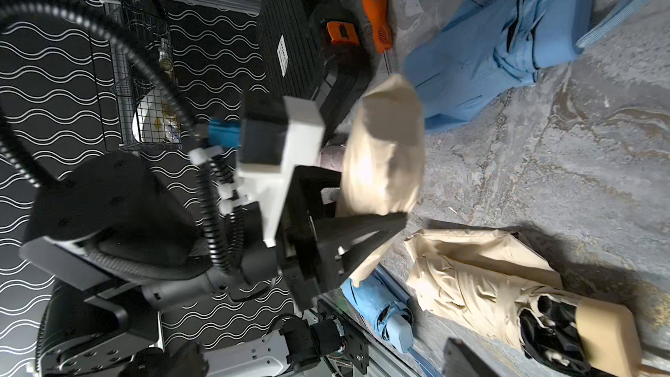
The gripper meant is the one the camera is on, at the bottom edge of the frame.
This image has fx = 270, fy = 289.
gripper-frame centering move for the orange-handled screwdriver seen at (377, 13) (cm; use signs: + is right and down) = 7.0, -13.6
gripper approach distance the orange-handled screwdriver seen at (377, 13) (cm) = 38.7
